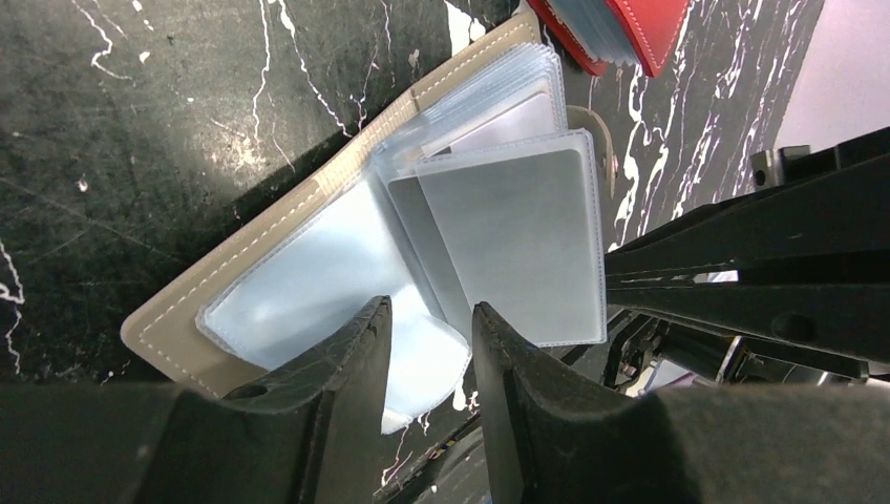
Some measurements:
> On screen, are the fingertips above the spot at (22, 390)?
yes
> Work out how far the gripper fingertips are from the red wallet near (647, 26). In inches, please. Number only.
5.0
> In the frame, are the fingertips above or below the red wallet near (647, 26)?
below
